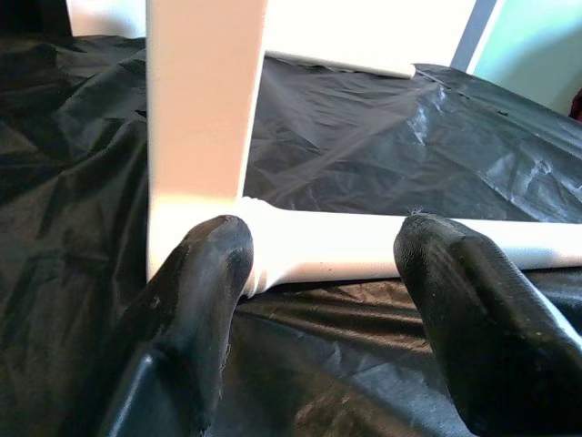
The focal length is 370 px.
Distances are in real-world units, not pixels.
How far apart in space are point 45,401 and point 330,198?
0.623ft

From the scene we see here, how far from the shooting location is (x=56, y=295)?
0.545 ft

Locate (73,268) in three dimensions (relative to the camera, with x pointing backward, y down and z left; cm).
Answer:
(-18.1, 2.4, 11.1)

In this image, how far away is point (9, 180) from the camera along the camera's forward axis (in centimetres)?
22.6

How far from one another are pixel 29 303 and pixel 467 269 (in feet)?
0.580

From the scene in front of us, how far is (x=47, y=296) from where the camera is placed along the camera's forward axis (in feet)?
0.541

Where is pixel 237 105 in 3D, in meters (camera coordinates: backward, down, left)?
(-0.147, -0.046, 0.024)

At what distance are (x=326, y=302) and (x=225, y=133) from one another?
0.099 meters

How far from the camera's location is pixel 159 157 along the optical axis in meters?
0.149

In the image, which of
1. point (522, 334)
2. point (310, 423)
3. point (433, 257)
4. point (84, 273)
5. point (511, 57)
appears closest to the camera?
point (522, 334)

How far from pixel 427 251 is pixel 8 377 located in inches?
6.05

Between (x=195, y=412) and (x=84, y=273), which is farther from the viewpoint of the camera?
(x=84, y=273)

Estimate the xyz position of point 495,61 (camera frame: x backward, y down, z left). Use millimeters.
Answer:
(-861, -371, -463)

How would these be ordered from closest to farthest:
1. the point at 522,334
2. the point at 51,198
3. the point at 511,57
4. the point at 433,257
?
the point at 522,334, the point at 433,257, the point at 51,198, the point at 511,57

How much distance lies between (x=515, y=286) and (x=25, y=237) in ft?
0.726

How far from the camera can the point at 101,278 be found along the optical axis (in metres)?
0.179

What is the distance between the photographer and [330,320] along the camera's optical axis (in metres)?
0.185

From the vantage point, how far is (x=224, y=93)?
144 millimetres

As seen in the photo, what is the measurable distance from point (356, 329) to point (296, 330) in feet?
0.099

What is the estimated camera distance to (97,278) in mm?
179

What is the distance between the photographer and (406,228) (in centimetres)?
9.5

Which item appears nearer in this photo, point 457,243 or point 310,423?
point 457,243

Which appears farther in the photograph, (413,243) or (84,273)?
(84,273)
